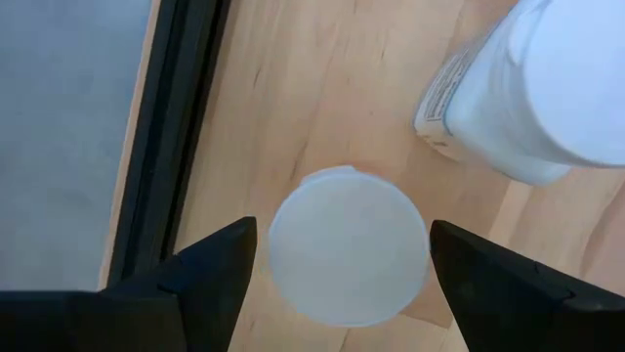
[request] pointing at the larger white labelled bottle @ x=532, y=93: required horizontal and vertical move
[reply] Right by 1.2 inches, then up by 2.0 inches
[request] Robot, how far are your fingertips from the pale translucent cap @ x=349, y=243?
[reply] About 1.1 inches
